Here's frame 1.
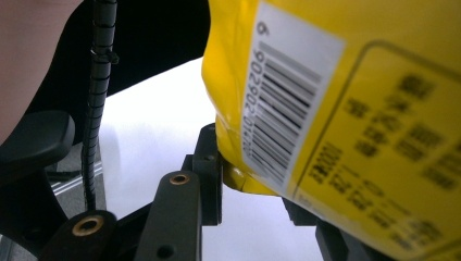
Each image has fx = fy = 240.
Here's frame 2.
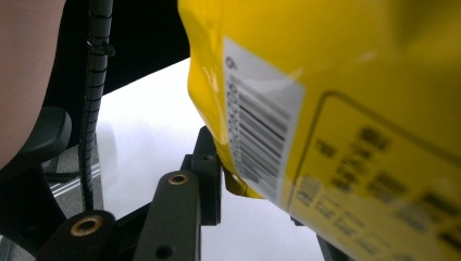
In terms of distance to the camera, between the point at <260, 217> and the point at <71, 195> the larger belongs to the point at <71, 195>.
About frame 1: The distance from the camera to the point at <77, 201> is one hundred nine centimetres.
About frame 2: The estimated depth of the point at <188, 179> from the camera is eight centimetres.
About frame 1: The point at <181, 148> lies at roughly twenty-nine centimetres from the camera.
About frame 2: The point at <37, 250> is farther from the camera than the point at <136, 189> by eight centimetres.
